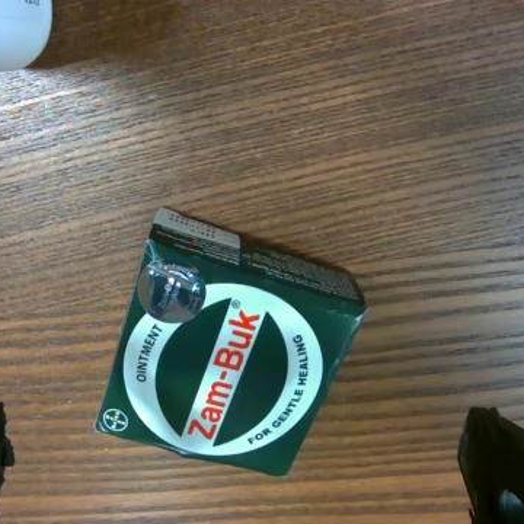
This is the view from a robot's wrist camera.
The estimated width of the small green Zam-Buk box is 5.8 cm.
